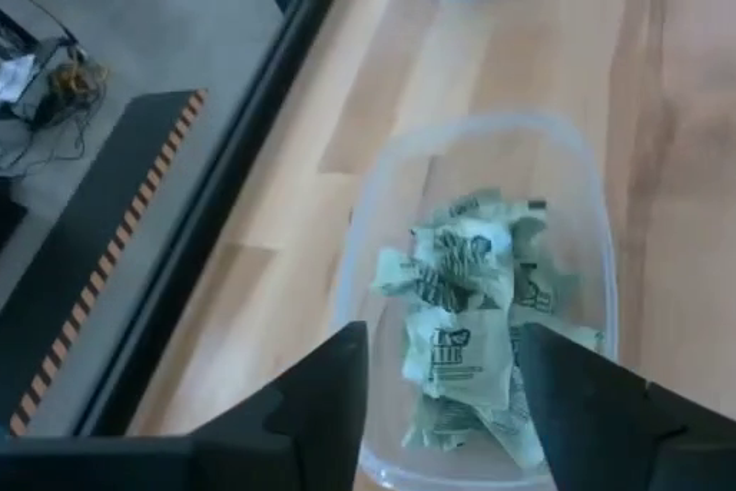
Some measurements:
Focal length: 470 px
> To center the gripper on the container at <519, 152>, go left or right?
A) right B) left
A)
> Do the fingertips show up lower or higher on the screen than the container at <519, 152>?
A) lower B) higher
A)
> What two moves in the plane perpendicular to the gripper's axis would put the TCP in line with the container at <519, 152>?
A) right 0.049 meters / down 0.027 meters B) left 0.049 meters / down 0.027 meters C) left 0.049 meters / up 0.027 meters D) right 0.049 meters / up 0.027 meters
D)
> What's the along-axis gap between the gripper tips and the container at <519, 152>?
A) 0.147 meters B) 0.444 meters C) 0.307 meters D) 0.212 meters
A)
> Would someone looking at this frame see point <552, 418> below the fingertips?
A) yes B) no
A)
